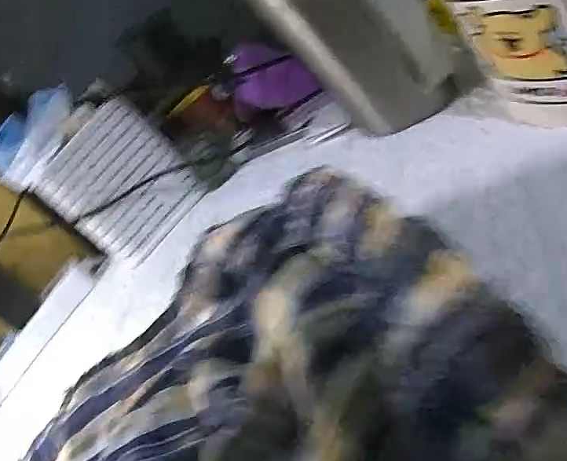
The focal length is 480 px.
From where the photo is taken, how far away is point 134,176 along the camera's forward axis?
1.245ft

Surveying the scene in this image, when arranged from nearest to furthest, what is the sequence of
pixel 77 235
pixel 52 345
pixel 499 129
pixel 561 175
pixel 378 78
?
1. pixel 561 175
2. pixel 499 129
3. pixel 378 78
4. pixel 52 345
5. pixel 77 235

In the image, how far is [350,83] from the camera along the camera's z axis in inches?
10.65

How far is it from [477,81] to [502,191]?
4.23 inches

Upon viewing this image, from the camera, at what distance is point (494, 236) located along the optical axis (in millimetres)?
174

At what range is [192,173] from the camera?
0.401 meters

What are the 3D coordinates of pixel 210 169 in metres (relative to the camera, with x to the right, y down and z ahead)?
(-0.059, -0.052, 0.396)

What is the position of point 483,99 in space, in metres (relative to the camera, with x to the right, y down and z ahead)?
(0.108, -0.079, 0.250)

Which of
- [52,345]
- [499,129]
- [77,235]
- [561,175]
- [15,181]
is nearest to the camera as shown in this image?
[561,175]

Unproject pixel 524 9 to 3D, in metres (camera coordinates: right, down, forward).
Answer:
(0.092, -0.096, 0.164)

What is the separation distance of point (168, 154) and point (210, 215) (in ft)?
0.229

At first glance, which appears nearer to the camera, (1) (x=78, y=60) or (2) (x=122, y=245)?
(2) (x=122, y=245)

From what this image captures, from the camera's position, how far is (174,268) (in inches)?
13.47

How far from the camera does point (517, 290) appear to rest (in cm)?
14.9

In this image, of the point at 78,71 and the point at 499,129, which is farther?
the point at 78,71

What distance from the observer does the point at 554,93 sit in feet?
0.606

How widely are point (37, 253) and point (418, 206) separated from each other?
0.404 m

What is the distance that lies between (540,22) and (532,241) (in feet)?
0.302

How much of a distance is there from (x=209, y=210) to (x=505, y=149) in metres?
0.232

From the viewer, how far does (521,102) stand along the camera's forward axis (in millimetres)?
204

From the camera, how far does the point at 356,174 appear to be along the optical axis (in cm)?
27.2

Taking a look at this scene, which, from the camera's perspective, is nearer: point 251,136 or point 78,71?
point 251,136

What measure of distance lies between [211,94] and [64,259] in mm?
229
